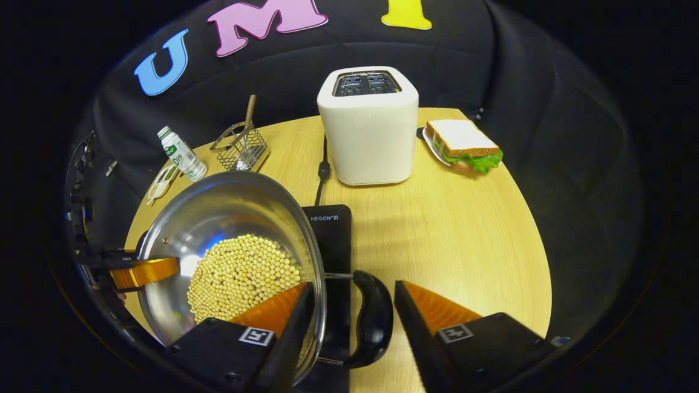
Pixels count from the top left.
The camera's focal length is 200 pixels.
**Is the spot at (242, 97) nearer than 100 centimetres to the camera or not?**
yes

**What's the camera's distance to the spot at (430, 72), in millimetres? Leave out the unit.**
485

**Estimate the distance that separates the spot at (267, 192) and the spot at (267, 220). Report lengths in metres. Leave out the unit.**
0.047

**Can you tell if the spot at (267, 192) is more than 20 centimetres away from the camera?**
no

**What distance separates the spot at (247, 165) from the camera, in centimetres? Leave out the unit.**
36.8

